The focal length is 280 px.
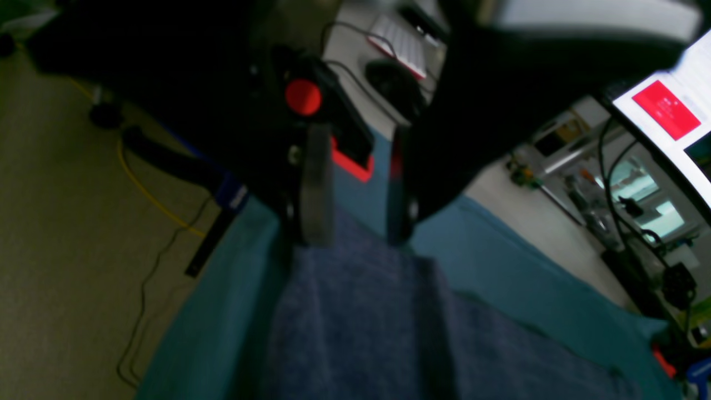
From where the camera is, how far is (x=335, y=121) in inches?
7.77

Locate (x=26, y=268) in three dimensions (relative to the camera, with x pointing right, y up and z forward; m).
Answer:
(-0.768, -0.160, 0.672)

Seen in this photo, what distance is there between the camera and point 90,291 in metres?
0.731

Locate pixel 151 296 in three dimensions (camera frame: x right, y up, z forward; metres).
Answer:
(-0.544, -0.261, 0.800)

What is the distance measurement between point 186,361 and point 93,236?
0.947 m

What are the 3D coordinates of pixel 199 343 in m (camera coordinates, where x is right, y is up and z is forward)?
(-0.056, -0.052, 0.107)

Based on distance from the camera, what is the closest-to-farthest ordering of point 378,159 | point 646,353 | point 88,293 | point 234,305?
point 234,305 < point 378,159 < point 646,353 < point 88,293

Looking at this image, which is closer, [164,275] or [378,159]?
[378,159]

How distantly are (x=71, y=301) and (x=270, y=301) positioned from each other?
0.875 metres

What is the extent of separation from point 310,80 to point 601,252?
0.837 metres

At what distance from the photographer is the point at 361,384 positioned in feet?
0.413

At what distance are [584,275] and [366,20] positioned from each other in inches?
23.35

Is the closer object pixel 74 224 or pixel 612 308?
pixel 612 308

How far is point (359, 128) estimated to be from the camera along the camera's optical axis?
0.663 feet

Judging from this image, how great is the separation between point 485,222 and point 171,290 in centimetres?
86.3

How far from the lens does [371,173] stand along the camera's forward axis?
8.94 inches

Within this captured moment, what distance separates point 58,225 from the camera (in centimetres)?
76.6

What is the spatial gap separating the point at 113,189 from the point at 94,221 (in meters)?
0.121

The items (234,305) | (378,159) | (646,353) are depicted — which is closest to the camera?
(234,305)

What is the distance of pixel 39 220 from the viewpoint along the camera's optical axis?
74.4 cm

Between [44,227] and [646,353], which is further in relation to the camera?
[44,227]

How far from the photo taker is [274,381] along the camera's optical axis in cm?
10.7

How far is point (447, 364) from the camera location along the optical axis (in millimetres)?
150
